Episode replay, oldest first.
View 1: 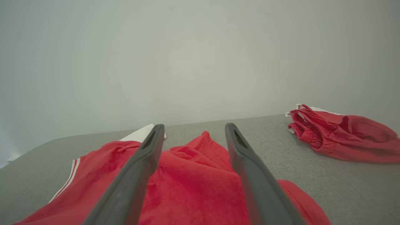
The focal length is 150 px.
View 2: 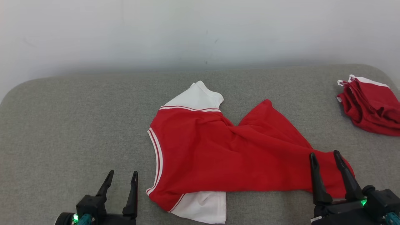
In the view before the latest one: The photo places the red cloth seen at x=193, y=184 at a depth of 22.4 cm.
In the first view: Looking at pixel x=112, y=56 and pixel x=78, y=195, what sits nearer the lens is pixel x=78, y=195.
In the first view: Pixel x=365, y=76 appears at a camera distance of 50.4 cm.
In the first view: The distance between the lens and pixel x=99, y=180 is 26.7 cm.
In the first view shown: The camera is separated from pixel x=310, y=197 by 19.9 cm.
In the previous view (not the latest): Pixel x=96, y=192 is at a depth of 24.4 cm.
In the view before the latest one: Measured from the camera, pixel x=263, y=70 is 53.8 cm away.
